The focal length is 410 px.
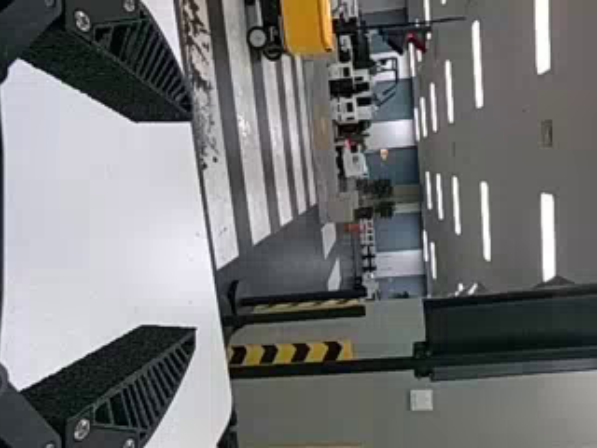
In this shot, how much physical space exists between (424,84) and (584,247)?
23.408 feet

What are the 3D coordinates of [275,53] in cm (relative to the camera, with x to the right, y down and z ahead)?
(-21.6, -164.6, 393.3)

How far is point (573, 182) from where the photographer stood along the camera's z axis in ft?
10.551

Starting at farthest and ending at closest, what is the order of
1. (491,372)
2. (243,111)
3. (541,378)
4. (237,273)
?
(243,111) → (237,273) → (541,378) → (491,372)

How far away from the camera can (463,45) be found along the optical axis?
6.612 meters

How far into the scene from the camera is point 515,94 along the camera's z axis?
4383mm

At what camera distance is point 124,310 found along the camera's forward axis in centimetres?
45.5

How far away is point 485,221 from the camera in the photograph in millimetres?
6103

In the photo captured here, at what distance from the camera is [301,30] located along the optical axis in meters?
3.547

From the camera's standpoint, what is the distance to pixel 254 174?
345.3 centimetres

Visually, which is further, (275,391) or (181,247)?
(275,391)

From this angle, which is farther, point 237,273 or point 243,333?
point 237,273

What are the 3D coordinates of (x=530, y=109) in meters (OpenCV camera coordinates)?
(2.444, -1.213, 4.011)

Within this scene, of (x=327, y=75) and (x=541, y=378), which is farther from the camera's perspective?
(x=327, y=75)

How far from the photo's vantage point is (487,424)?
2.195 meters

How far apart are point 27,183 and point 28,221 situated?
0.100 ft

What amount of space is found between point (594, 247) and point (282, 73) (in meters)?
3.655

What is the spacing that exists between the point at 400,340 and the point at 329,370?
0.952m

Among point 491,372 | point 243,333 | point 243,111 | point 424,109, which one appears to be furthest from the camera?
point 424,109

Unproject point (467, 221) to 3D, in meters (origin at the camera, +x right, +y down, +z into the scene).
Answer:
(3.223, -0.053, 7.437)

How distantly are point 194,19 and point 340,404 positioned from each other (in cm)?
244.7

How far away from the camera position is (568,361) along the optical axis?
4.689 ft

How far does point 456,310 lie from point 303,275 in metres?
3.528
